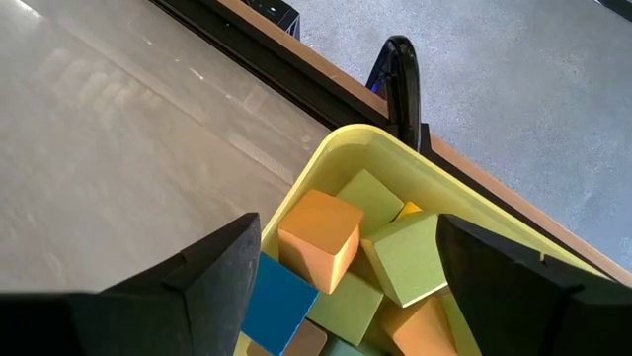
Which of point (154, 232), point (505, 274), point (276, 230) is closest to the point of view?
point (505, 274)

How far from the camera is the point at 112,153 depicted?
0.20 m

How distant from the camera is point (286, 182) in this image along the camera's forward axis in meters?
0.20

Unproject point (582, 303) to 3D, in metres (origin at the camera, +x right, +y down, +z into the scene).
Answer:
(0.046, 0.021, 0.055)

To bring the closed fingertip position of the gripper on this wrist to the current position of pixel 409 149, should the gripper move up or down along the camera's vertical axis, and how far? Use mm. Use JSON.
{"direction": "up", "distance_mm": 31}

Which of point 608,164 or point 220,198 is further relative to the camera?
point 608,164

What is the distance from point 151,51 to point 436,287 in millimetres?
216

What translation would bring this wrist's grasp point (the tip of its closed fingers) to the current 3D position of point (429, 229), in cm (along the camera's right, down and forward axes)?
(3.7, 0.2, 2.3)

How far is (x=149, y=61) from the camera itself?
208 millimetres

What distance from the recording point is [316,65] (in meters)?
0.20

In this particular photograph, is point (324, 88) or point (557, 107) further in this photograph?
point (557, 107)

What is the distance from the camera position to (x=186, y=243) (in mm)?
191

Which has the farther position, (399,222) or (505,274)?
(399,222)

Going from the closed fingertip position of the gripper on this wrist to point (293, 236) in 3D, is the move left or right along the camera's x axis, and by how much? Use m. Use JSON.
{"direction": "left", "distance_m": 0.019}

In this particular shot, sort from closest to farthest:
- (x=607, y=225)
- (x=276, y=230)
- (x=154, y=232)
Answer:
(x=276, y=230) → (x=154, y=232) → (x=607, y=225)

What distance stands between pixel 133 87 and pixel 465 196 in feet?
0.67

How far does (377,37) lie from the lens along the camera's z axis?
1131 millimetres

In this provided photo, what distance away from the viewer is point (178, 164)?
19.8 centimetres

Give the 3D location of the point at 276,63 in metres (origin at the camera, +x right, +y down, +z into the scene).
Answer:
(-0.023, -0.072, 0.200)

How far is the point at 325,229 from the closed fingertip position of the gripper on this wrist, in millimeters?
29

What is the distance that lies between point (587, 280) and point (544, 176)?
1257 millimetres

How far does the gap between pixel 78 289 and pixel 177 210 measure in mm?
71

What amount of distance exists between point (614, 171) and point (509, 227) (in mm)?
1353

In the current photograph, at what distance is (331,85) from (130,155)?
131 millimetres

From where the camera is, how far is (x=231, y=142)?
202 millimetres

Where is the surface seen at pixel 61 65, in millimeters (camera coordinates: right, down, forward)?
(-163, -73, 206)

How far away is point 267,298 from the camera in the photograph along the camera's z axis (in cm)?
13.1
